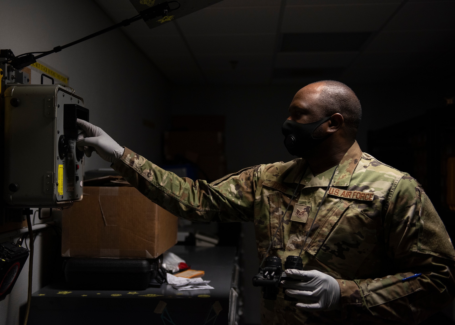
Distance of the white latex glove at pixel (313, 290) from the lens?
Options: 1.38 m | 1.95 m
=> 1.38 m
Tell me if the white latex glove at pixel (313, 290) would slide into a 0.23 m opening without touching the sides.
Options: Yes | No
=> Yes
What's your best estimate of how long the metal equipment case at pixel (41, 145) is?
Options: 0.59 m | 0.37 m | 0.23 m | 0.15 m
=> 0.37 m
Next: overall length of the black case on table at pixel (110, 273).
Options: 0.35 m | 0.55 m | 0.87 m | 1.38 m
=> 0.35 m
